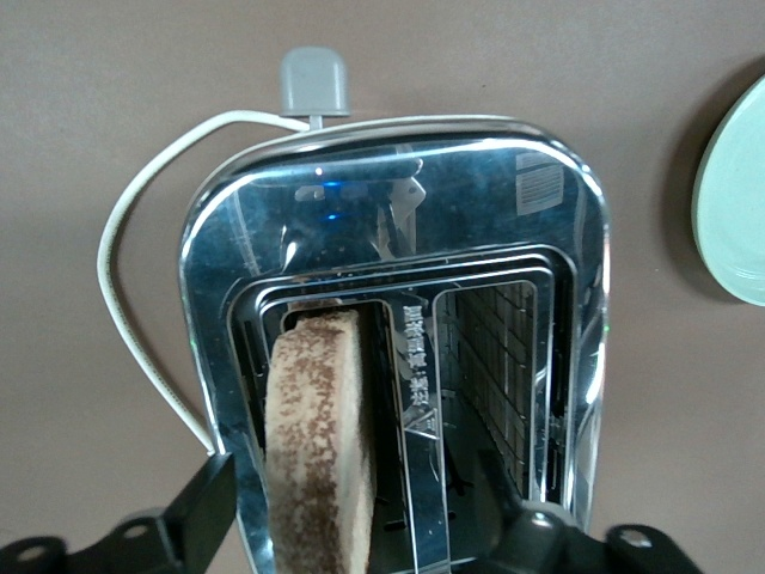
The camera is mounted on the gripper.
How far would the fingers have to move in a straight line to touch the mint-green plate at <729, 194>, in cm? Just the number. 35.5
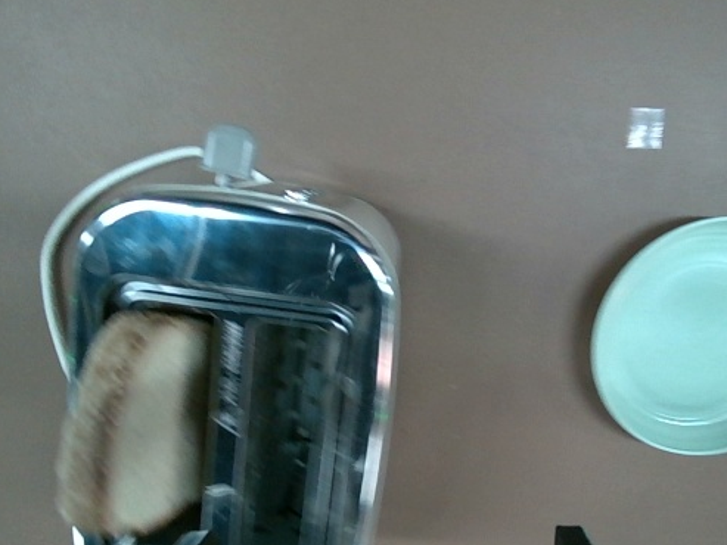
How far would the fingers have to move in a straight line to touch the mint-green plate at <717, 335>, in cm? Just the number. 39.8
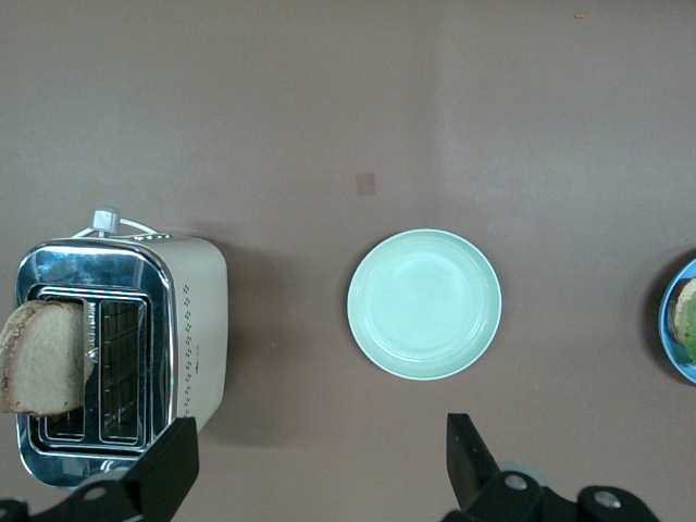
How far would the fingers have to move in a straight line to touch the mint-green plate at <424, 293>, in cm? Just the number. 40.8
